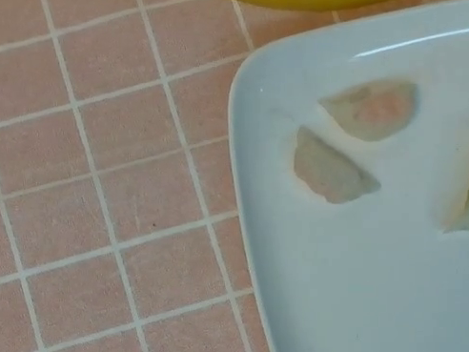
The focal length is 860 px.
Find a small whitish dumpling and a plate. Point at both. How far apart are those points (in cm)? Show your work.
Small whitish dumpling: pixel (329, 172), depth ~ 42.2 cm
Plate: pixel (400, 303), depth ~ 41.4 cm
Difference across the image ~ 7.2 cm
Depth difference = 42.2 - 41.4 = 0.8 cm
Distance = sqrt(difference across the image**2 + depth difference**2) = sqrt(7.2**2 + 0.8**2) = 7.2 cm
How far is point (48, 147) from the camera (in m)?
0.429
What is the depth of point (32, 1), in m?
0.444
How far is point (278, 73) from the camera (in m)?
0.420
